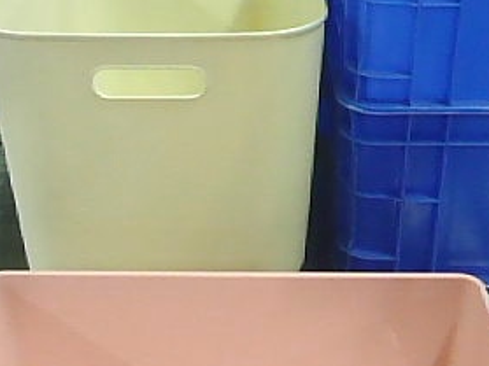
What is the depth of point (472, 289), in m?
0.55
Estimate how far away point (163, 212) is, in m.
0.65
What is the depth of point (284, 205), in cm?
65.3
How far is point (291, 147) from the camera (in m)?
0.63
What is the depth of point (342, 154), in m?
0.69
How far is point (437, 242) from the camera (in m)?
0.68
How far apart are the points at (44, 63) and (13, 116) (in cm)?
5.6
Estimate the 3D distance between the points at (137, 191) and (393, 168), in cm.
19.3
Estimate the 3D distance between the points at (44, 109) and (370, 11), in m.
0.24
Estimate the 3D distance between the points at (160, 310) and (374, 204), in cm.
19.9
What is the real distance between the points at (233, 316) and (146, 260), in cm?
12.5
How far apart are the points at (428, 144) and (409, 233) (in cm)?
8.0
